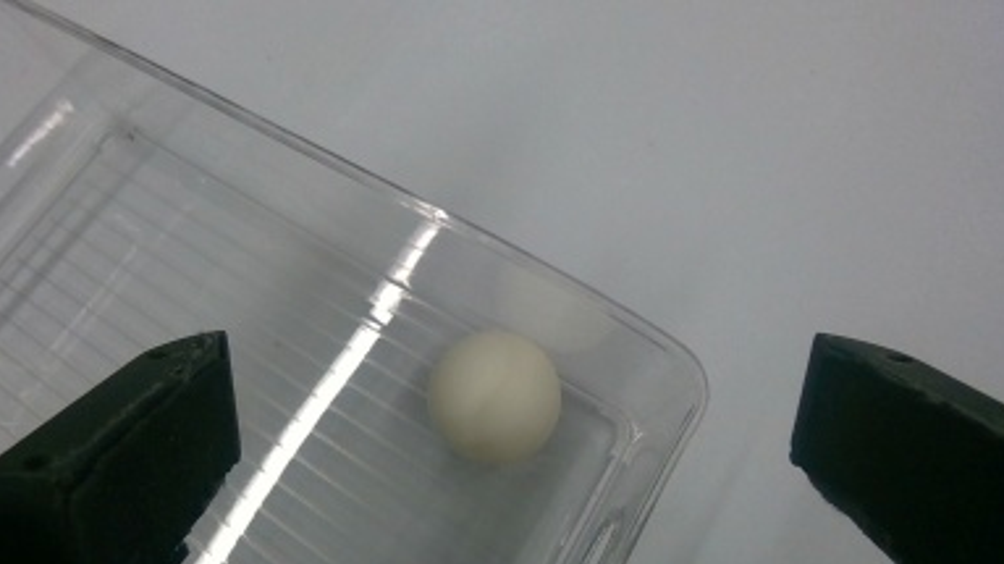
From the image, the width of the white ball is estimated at 42 millimeters.
